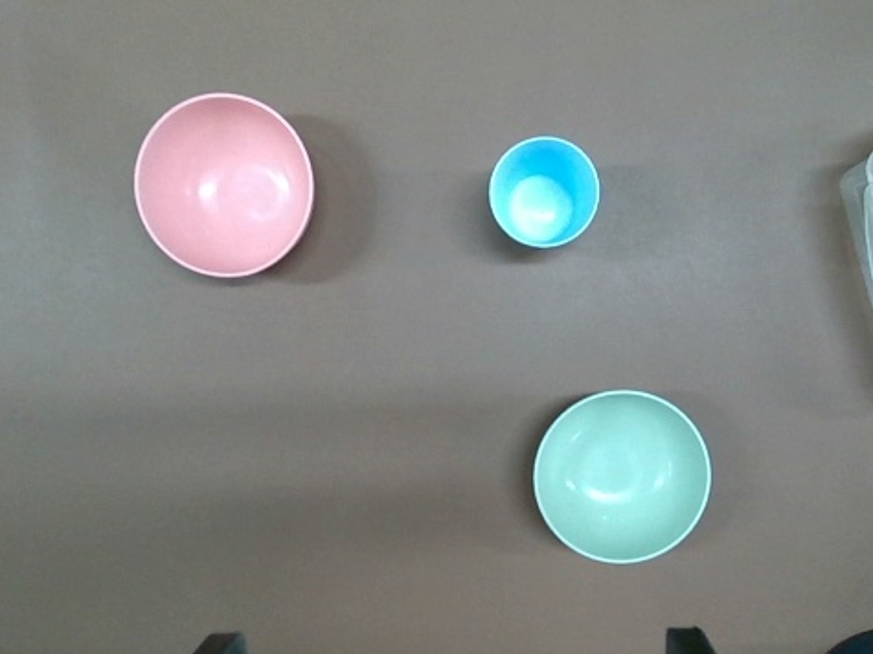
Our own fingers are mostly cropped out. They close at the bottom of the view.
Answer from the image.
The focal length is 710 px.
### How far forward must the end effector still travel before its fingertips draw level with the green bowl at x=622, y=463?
Looks like 42 cm.

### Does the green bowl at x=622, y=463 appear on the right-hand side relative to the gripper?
yes

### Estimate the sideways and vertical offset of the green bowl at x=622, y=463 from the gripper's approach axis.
Go 11 cm right and 6 cm down.

